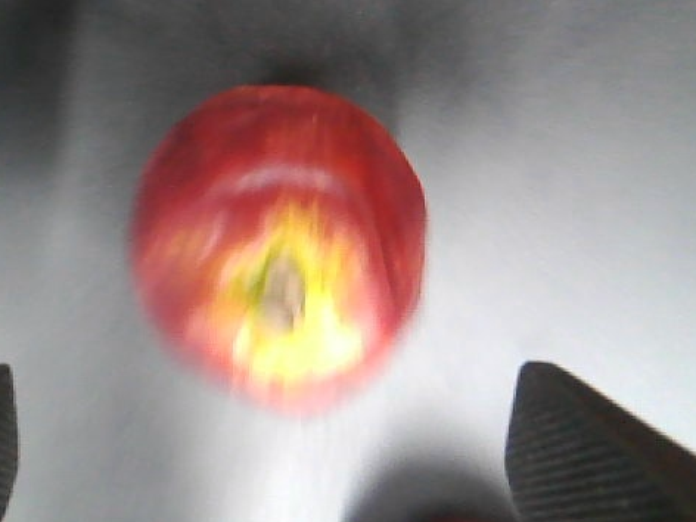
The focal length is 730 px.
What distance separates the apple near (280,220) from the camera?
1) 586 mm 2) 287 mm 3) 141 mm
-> 3)
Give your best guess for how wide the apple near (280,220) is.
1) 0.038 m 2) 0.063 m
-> 2)
